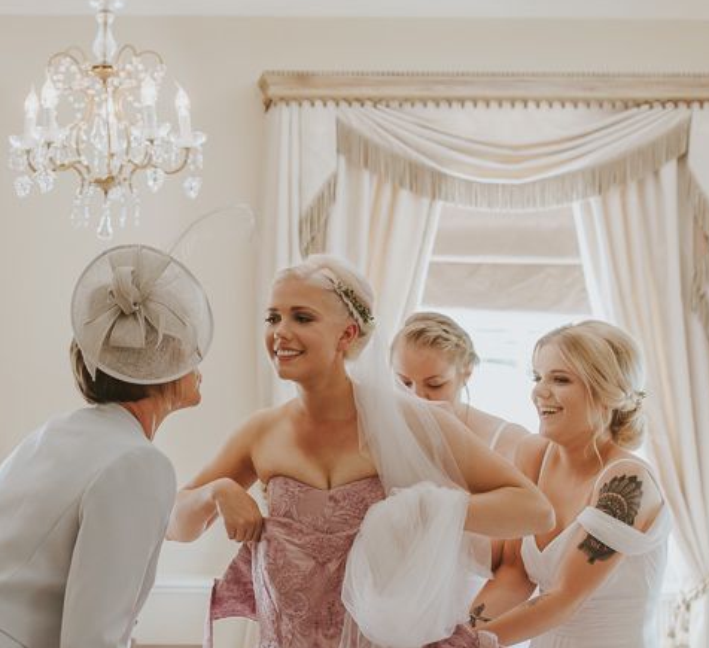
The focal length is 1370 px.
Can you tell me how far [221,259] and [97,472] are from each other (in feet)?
10.4

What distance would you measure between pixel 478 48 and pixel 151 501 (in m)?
3.51

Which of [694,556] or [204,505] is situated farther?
[694,556]

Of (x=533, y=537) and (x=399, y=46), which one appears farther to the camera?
(x=399, y=46)

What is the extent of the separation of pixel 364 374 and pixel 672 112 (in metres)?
3.07

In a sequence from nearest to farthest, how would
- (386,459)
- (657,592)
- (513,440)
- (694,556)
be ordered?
(386,459), (657,592), (513,440), (694,556)

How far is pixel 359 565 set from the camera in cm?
234

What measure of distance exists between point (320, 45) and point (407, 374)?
1984 millimetres

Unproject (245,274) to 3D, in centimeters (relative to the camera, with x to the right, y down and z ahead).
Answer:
(-41, -19, 519)

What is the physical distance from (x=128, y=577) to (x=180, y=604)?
10.3 feet

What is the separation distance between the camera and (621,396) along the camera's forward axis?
2881mm

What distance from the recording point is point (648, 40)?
17.3 feet

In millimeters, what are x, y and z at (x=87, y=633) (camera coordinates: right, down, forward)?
(-393, 455, 2013)

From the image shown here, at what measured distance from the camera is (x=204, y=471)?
264cm

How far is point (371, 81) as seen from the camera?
511 centimetres

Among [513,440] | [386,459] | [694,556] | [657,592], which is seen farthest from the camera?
[694,556]

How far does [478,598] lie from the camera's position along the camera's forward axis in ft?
9.82

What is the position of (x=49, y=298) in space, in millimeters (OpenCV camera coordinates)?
(-1147, -95, 5132)

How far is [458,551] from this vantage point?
240 centimetres

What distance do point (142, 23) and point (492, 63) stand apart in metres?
1.34

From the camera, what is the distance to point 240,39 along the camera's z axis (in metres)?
5.18

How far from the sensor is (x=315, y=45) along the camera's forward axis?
17.0 ft
